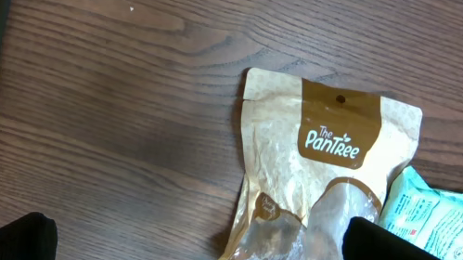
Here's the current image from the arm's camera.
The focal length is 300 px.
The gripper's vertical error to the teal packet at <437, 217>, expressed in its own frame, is 10 centimeters down.
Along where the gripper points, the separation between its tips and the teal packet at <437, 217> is 11 centimeters.
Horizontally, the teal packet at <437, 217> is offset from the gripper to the right.
